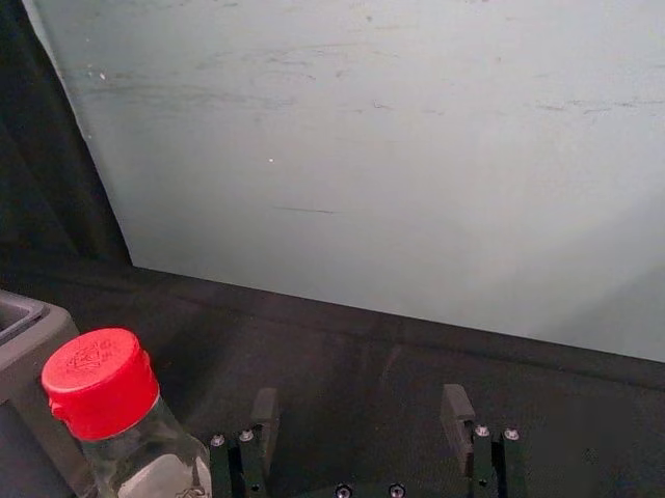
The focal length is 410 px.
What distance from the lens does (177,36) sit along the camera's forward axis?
25.24 inches

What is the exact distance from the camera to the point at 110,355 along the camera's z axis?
132 mm

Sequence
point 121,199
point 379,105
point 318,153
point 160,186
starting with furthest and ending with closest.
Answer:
point 121,199, point 160,186, point 318,153, point 379,105

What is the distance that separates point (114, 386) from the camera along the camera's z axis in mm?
126

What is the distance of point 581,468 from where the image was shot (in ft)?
0.868

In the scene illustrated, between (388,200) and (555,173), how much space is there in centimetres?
24.4

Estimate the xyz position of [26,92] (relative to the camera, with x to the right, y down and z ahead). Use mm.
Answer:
(-540, -278, 716)

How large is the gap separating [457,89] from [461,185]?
5.45 inches

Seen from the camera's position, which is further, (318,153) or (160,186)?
(160,186)

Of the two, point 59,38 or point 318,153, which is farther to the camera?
point 59,38

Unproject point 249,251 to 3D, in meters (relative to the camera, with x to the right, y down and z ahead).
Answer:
(-0.166, 0.004, 0.827)

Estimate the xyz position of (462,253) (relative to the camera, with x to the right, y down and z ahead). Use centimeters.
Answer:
(21.6, 0.6, 67.4)

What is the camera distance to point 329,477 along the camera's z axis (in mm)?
273

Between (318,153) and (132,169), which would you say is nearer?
(318,153)

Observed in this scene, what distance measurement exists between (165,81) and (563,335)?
31.56 inches

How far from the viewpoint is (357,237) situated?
0.725 metres

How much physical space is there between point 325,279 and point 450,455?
21.17 inches

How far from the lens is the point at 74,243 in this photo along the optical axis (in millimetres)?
858

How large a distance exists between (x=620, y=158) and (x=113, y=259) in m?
0.957

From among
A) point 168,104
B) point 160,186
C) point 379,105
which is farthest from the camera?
point 160,186

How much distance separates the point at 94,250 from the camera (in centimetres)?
87.3

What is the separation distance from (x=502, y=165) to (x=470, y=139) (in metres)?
0.060

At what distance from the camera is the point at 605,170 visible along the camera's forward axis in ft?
1.772
